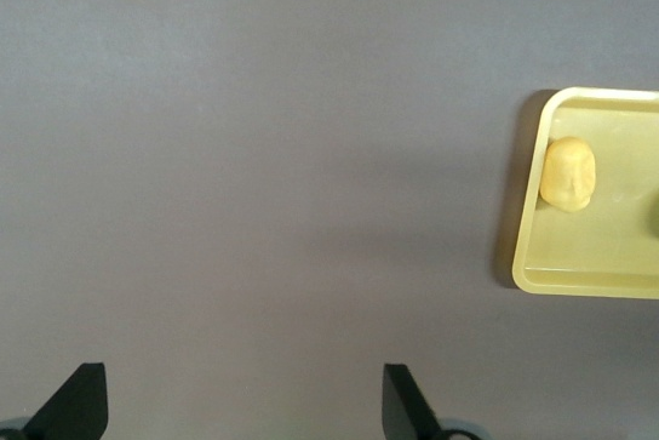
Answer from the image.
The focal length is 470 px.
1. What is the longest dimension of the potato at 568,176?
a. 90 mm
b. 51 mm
a
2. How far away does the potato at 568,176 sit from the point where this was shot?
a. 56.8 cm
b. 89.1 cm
a
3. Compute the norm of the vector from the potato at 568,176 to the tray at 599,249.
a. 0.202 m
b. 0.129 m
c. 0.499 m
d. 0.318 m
b
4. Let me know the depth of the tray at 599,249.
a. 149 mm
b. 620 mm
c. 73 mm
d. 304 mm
b
